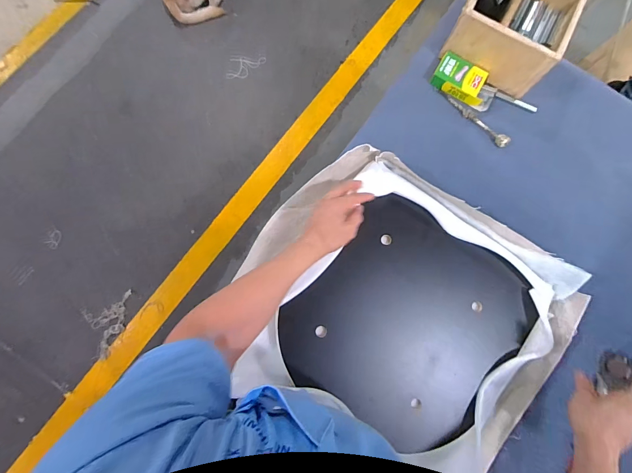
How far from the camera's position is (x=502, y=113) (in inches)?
30.77

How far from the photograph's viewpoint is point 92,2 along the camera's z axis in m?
1.635

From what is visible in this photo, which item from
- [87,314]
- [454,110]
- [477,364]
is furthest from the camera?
[87,314]

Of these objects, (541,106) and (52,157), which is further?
(52,157)

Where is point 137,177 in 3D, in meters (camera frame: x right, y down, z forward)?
(-0.817, -0.270, 1.516)

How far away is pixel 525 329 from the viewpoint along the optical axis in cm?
64.8

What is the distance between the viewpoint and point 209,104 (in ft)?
5.195

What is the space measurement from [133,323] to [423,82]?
1393 millimetres

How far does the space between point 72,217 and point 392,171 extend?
57.97 inches

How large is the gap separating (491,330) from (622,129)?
1.976 feet

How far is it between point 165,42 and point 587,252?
1.874 meters

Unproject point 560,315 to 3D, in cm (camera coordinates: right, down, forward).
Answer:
(48.5, 15.8, 65.9)

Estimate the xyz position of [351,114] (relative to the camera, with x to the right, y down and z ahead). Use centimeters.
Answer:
(17.8, -60.8, 164.5)

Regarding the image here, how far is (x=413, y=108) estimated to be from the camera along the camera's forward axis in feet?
2.593

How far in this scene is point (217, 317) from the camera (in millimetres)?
436

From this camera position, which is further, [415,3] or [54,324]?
[415,3]

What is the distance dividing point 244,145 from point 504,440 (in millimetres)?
1444

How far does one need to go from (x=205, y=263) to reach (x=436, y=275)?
108.2 centimetres

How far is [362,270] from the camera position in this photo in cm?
68.0

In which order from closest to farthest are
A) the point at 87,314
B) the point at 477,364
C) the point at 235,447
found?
the point at 235,447, the point at 477,364, the point at 87,314

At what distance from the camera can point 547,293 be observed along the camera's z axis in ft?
2.184

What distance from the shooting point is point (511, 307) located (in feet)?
2.165

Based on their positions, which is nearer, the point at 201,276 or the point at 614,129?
the point at 614,129
